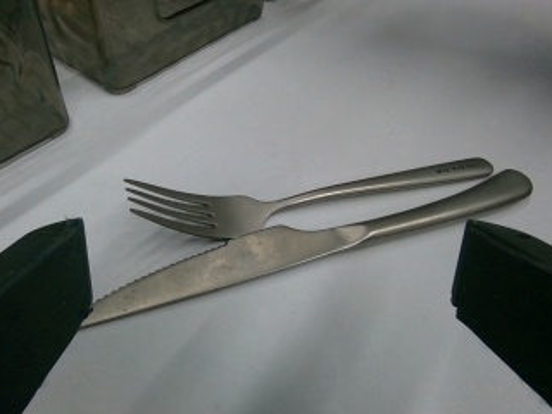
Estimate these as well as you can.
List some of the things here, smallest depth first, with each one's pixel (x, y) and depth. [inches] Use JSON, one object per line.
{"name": "silver metal knife", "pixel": [252, 256], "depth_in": 6.1}
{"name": "silver metal fork", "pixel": [195, 214], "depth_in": 6.4}
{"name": "transparent gray plastic bin", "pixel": [118, 43], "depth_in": 7.7}

